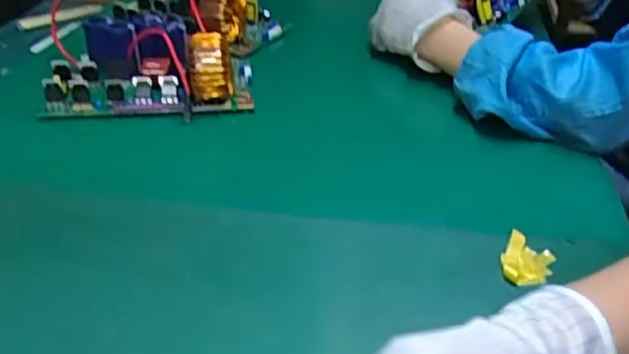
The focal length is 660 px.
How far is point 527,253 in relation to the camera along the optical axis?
0.46 metres

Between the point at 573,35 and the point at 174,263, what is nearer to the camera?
the point at 174,263

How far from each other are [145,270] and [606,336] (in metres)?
0.28

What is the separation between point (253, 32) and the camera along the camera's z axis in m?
0.85

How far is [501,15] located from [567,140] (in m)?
0.24

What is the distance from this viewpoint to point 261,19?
0.87m

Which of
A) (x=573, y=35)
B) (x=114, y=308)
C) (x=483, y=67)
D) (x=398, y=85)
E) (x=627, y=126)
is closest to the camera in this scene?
(x=114, y=308)

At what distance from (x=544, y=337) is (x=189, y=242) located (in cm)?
26.2

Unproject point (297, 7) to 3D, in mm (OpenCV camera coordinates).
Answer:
(-31, -350, 1396)

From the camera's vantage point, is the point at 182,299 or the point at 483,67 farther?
the point at 483,67

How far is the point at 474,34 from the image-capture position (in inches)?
28.32

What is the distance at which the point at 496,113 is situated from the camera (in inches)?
23.96

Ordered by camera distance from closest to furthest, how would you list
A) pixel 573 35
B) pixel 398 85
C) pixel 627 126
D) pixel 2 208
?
pixel 2 208, pixel 627 126, pixel 398 85, pixel 573 35

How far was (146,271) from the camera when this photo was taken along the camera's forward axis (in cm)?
44.3

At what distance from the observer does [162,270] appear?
1.458 feet

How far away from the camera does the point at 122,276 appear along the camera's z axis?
43.7cm

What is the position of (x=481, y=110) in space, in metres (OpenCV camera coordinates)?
(0.161, -0.065, 0.626)

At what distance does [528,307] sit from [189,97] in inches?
17.12

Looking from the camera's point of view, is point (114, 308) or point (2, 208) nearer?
point (114, 308)

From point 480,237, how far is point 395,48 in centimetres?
35.6

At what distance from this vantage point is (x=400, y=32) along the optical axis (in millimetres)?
769

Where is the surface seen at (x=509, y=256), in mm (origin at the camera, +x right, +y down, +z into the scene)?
(137, 56, 452)

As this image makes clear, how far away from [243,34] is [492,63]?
330 mm
